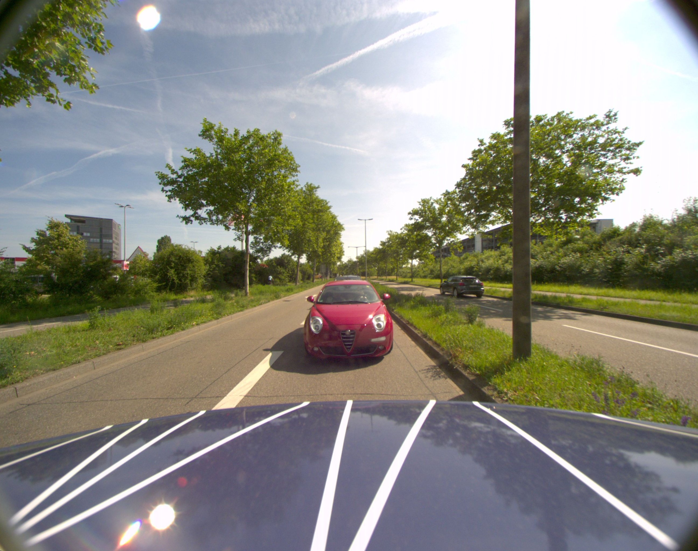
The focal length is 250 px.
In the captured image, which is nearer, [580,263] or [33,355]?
[33,355]

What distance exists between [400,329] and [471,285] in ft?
31.5

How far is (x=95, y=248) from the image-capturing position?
13525 millimetres

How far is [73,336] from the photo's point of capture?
657 cm

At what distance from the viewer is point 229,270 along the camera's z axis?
84.6 ft

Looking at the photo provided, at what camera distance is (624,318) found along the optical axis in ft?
28.2

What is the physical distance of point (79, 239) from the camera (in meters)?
18.8

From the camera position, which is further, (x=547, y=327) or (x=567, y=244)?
(x=567, y=244)

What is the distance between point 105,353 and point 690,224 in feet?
124

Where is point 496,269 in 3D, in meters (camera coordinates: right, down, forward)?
(21.92, -1.35, 36.63)

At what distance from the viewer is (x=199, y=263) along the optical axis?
2029 centimetres

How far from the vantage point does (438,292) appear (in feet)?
72.4

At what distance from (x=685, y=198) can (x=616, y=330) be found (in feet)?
87.6

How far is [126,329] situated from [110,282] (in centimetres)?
1134

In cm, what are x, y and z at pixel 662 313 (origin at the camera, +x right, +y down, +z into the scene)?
(1114, 127, 875)

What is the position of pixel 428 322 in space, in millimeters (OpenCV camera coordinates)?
(2188, 1246, 6867)

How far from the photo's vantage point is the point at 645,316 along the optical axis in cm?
850

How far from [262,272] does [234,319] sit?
28.9 m

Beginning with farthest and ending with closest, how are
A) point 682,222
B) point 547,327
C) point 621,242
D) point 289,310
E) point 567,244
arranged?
point 567,244 → point 621,242 → point 682,222 → point 289,310 → point 547,327

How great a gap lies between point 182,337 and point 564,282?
32.9m

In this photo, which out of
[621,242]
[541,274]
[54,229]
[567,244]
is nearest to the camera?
[54,229]

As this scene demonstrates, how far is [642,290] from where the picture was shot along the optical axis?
18.0 meters
